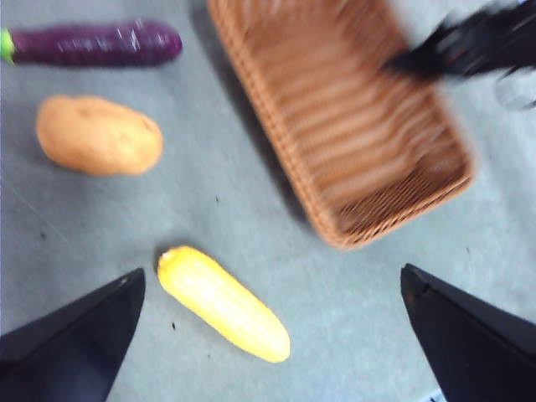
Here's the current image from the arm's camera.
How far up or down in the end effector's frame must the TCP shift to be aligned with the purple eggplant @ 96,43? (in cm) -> 8.4 cm up
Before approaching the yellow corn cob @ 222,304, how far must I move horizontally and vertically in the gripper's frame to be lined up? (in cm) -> 4.1 cm to the left and 11.1 cm down
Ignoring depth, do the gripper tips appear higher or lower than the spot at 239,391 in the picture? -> Higher
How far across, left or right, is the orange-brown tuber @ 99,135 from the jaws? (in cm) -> 13.3 cm to the left
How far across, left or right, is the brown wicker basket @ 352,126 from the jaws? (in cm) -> 9.6 cm to the right
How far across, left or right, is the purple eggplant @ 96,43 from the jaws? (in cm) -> 15.8 cm to the left
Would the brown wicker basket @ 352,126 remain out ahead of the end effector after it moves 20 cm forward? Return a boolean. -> True
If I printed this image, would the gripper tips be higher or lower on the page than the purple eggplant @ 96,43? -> Lower
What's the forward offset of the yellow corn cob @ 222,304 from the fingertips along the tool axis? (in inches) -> Around 5.5 in
